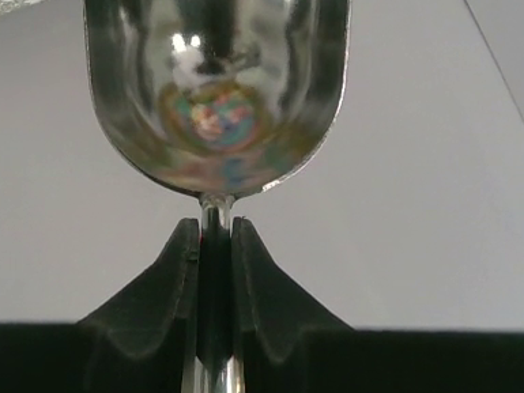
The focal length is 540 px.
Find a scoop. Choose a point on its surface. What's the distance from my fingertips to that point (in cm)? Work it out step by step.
Where the fingertips would meet: at (214, 208), depth ≈ 14.9 cm
Scoop: at (169, 7), depth ≈ 12.0 cm
Forward = object depth - fingertip depth = 12.0 - 14.9 = -2.9 cm
Right of the fingertips ≈ -1.0 cm
Down from the fingertips ≈ -4.9 cm
Total distance = √(forward² + right² + down²) = √((-2.9)² + (-1.0)² + (-4.9)²) = 5.8 cm
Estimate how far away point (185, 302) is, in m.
0.08
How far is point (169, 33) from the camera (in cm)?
12.2
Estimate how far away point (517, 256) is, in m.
0.51
